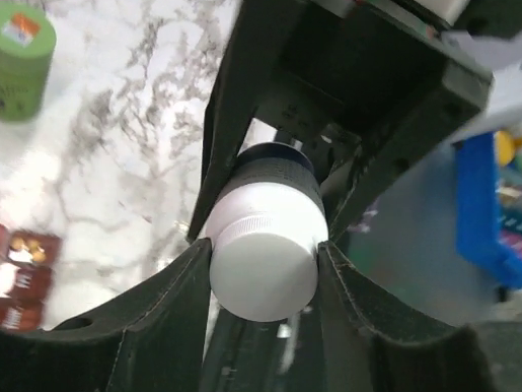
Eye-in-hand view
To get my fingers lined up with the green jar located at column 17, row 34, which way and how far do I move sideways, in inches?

Left: 7.6 inches

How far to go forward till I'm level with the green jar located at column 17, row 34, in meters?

0.206 meters

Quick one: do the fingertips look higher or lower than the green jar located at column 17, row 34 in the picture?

Lower

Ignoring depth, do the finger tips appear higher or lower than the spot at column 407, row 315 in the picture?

Higher

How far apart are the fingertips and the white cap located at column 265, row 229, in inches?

0.7 inches

